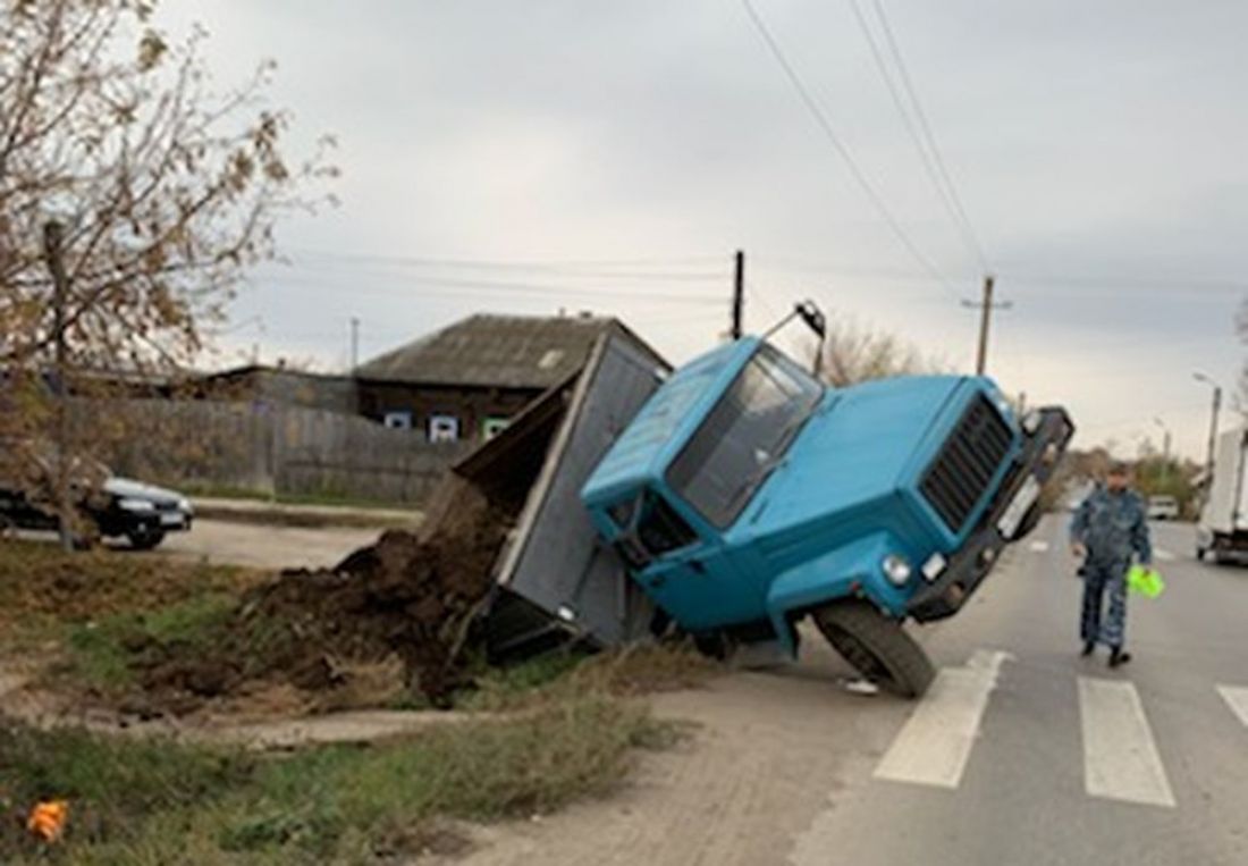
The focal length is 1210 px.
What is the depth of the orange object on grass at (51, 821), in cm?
515.6
